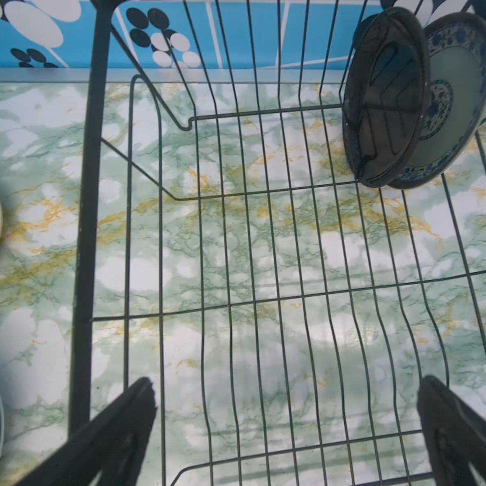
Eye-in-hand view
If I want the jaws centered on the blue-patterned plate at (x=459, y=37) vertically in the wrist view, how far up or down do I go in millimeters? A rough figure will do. Up 130 mm
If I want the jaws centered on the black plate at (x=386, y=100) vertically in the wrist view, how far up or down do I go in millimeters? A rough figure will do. Up 82 mm
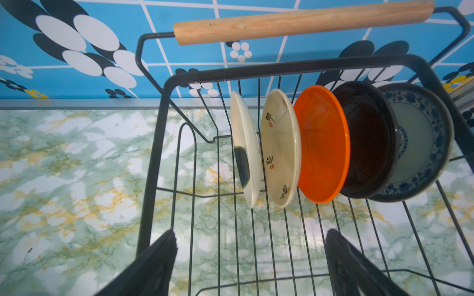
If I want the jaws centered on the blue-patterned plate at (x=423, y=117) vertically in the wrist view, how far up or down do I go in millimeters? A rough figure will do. Up 29 mm
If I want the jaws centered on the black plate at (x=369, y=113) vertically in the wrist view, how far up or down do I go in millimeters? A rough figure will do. Up 30 mm
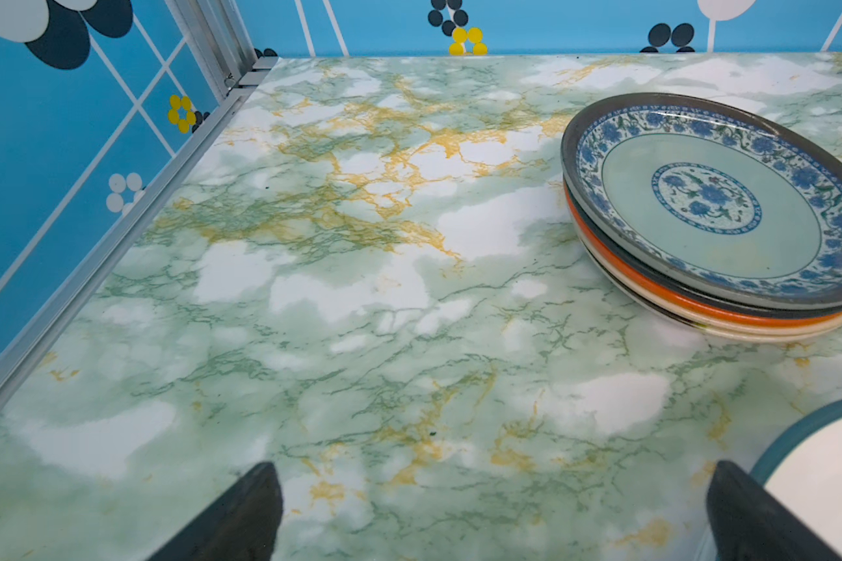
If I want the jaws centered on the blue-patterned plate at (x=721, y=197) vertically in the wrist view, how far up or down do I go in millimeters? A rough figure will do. Up 3 mm
